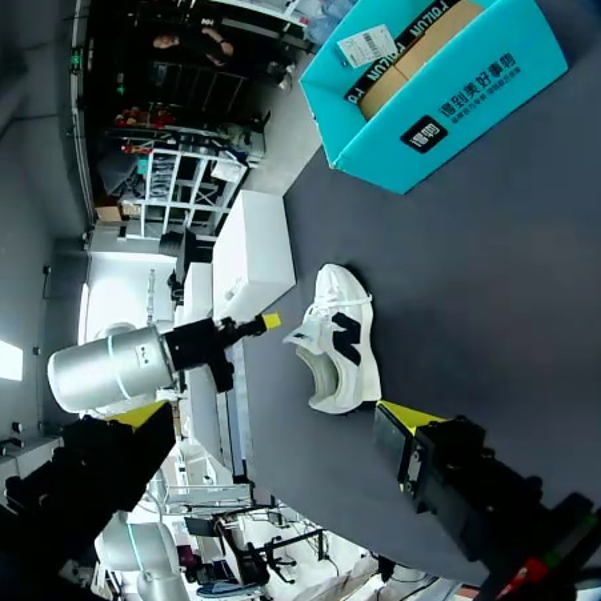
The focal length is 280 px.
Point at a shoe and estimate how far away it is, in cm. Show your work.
Location: (335, 337)
Endpoints: (291, 343), (371, 335)
Apparent size = sqrt((371 - 291)^2 + (343 - 335)^2) = 80 px
Actual size: about 14.5 cm
Distance = focal length * actual size / apparent size = 280 * 14.5 / 80 = 50.8 cm
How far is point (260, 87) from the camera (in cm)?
351.6
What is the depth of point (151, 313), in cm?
401.1
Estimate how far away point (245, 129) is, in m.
3.16
